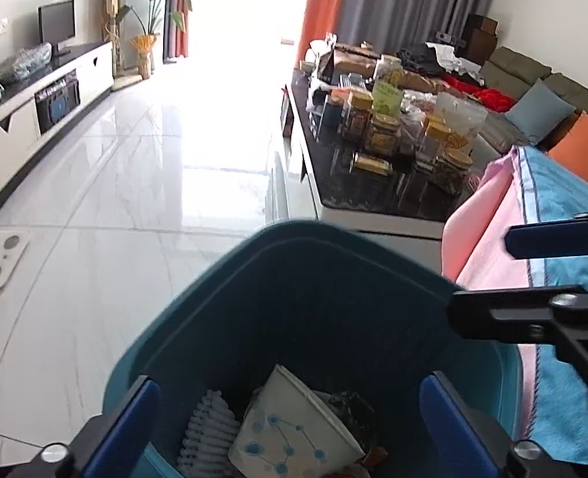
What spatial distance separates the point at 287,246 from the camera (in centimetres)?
22.6

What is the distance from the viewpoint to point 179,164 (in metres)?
1.613

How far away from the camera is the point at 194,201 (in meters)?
1.400

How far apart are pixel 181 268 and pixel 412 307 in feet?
3.207

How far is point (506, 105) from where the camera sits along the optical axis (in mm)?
2068

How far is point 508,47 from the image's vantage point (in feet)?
8.436

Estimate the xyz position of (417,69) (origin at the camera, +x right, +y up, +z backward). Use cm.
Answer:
(89.3, 126.3, -229.4)

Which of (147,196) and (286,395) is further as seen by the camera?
(147,196)

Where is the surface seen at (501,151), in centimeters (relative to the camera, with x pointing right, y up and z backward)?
(107.6, 48.5, -159.3)

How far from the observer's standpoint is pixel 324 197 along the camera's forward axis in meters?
0.767

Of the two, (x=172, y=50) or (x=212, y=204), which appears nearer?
(x=212, y=204)

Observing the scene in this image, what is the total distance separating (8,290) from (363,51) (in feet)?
9.008

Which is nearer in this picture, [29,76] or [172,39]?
[29,76]

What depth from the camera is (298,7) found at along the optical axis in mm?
3116

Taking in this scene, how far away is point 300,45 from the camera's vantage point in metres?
3.138

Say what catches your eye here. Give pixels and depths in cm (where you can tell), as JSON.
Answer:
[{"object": "paper cup", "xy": [295, 443], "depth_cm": 23.3}, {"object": "teal bin", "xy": [316, 277], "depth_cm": 24.1}, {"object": "white foam net", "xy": [208, 437]}, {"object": "tiled floor", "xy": [147, 184], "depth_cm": 144.3}]

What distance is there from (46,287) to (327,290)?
1.063 meters

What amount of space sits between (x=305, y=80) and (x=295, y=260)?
1622 mm
